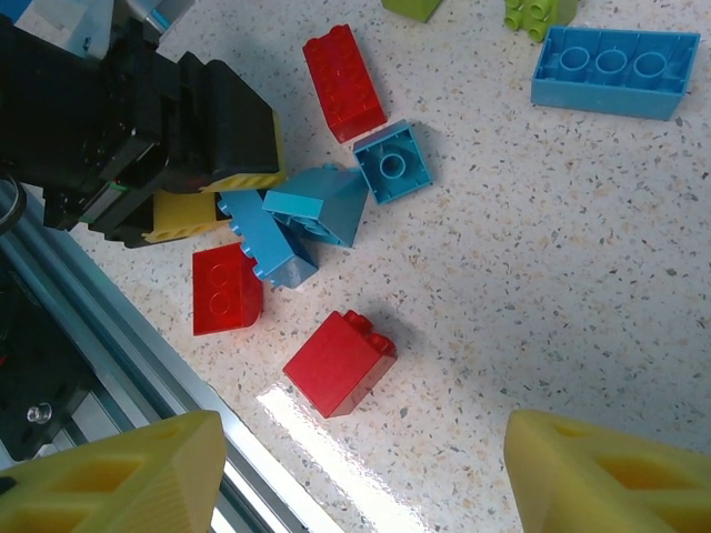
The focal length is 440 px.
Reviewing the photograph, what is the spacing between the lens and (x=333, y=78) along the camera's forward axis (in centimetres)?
25.1

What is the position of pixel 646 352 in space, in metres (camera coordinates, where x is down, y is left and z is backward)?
(0.035, -0.126, -0.187)

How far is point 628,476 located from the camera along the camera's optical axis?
7.0 centimetres

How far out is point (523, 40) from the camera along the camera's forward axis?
24.1 cm

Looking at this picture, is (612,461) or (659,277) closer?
(612,461)

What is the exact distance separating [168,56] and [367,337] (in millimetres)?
278

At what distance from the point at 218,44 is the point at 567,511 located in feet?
1.142

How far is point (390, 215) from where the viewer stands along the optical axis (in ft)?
0.789

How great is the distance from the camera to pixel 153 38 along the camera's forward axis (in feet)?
0.576

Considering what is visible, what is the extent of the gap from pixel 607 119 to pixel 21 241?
41.0 centimetres

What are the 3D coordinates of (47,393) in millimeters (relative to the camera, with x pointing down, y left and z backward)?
(78, 198, -275)

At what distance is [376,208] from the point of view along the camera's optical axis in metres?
0.244

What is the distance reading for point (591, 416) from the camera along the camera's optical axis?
188mm

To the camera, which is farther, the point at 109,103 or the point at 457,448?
the point at 457,448

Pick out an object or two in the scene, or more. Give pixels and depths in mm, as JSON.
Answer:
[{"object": "red plastic studded brick", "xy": [339, 360], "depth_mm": 197}]

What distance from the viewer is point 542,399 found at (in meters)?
0.196

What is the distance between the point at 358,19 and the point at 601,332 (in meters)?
0.237

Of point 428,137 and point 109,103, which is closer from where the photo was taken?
point 109,103
